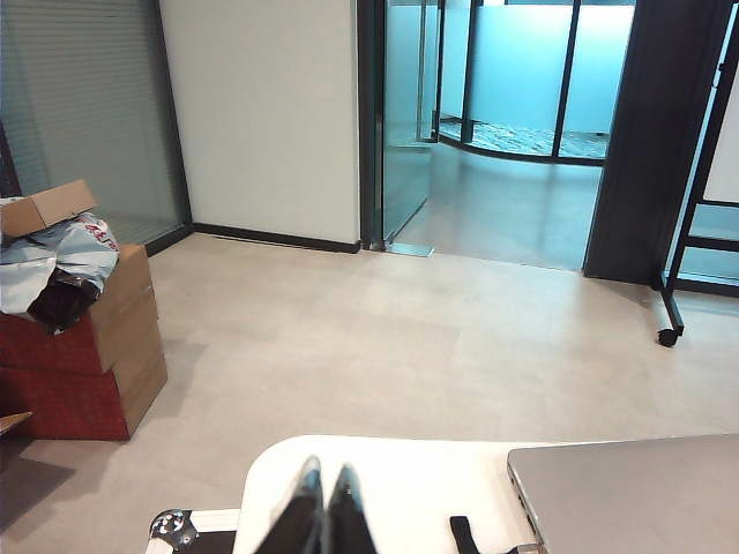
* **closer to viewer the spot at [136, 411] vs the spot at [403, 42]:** the spot at [136, 411]
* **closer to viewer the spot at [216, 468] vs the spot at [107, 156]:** the spot at [216, 468]
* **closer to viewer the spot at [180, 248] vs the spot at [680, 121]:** the spot at [680, 121]
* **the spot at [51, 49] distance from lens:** 1.92 m
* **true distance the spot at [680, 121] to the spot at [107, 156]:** 2.31 m
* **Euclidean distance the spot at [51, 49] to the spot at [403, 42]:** 1.45 m
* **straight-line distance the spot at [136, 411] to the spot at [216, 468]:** 0.31 m
